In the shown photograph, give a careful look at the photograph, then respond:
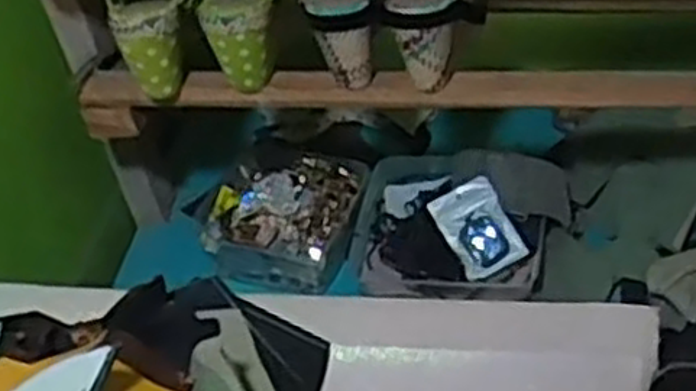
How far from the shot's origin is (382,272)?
1.023 metres

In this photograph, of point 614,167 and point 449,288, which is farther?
point 614,167

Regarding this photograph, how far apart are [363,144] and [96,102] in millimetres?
376

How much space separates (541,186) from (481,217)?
0.375ft

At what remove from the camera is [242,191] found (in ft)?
3.635

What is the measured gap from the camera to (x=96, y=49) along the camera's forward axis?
3.358ft

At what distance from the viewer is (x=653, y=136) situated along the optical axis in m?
1.081

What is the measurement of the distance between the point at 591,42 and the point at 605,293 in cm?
28.7

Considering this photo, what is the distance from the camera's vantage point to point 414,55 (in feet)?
2.853

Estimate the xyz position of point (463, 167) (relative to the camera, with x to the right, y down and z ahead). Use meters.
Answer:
(0.131, -0.032, 1.106)

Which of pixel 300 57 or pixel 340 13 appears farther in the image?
pixel 300 57

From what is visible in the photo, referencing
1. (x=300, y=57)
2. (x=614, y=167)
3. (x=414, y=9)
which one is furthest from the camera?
(x=614, y=167)

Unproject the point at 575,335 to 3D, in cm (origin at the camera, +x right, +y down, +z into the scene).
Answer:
(19.2, 11.8, 81.6)

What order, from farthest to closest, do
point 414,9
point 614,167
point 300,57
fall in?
point 614,167 → point 300,57 → point 414,9

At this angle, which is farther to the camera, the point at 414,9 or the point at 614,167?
the point at 614,167

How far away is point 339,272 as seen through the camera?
3.534ft

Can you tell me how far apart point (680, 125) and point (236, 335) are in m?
0.561

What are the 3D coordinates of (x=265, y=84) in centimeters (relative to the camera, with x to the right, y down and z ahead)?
(-7.6, -10.4, 95.0)

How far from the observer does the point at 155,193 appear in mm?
1186

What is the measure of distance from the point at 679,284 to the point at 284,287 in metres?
0.420

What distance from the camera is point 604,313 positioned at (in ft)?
2.707

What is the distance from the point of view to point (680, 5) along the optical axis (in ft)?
3.256

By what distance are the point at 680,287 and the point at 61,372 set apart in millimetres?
601
